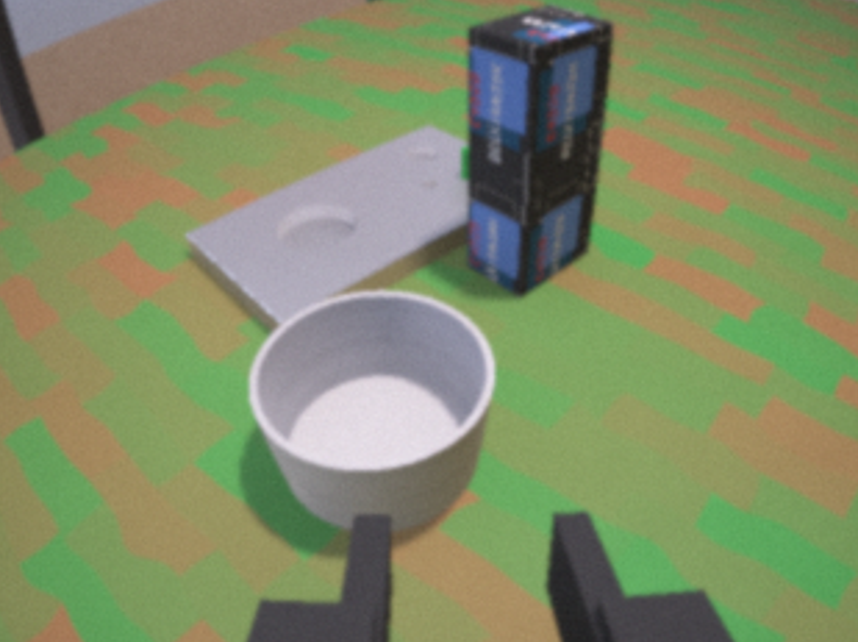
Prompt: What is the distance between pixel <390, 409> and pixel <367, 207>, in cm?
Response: 11.9

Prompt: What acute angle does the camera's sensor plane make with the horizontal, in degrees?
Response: 48

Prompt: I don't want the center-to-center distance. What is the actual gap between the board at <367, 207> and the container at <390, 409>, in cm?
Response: 3.1

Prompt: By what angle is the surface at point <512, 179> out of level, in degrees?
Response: 90

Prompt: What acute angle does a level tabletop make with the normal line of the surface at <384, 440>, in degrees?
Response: 90

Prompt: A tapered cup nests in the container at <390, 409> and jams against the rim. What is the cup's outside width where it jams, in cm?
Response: 7.0

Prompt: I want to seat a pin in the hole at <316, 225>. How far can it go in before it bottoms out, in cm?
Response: 0.8

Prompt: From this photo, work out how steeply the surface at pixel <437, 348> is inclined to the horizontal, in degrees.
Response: 85

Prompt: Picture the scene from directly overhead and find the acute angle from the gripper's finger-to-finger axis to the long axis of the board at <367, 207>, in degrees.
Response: 41

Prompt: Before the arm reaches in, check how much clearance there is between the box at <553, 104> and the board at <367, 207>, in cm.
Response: 1.2

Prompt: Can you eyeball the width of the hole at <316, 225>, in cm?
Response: 3.7

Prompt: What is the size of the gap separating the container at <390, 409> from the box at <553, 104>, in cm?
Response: 5.7

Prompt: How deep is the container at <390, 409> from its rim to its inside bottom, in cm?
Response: 3.6

